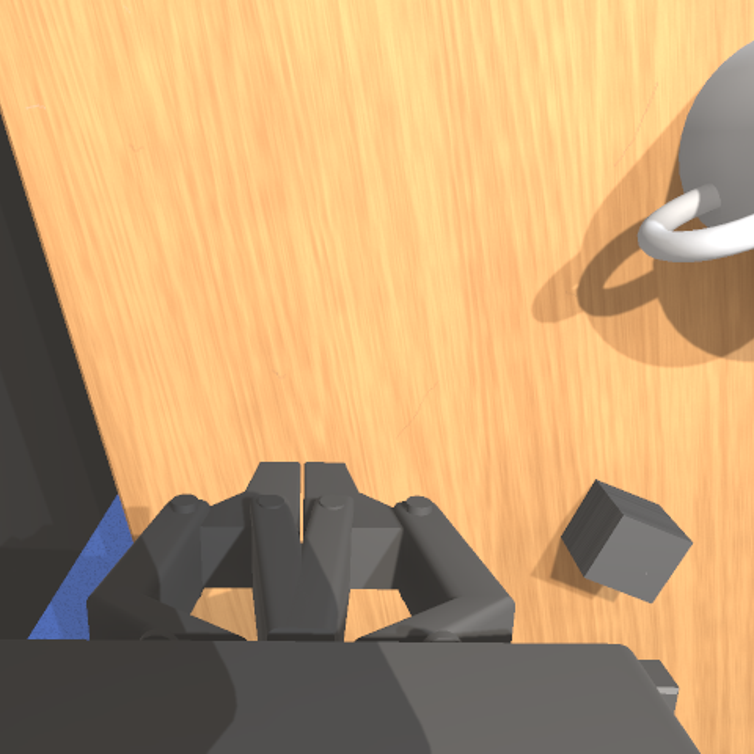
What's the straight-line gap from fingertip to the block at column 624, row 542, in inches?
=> roughly 8.1 in
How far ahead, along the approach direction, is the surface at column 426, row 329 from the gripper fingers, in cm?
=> roughly 16.3 cm
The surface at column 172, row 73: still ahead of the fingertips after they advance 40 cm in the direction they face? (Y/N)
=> N
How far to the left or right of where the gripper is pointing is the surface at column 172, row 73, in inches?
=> left 2.0 in
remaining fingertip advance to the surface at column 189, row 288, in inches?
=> roughly 6.6 in
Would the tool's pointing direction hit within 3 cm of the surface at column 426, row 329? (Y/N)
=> N
